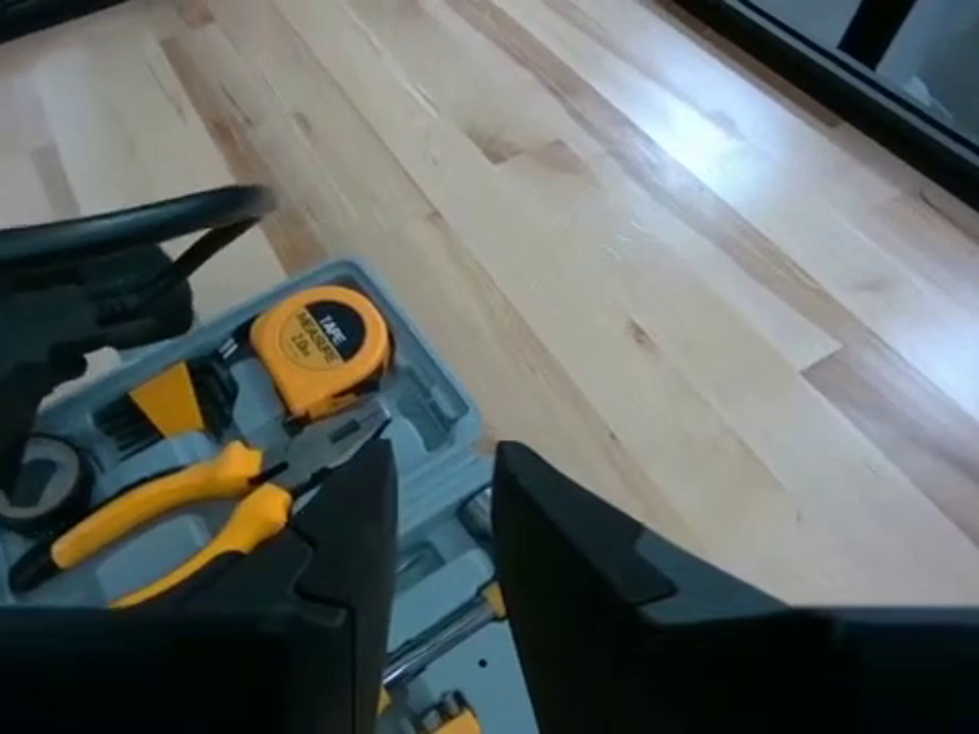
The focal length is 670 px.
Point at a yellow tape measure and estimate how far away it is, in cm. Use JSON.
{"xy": [317, 337], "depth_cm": 30.4}
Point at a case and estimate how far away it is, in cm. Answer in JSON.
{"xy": [445, 472], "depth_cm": 27.0}
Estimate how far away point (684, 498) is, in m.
0.28
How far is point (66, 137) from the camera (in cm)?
44.5
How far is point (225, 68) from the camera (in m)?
0.47
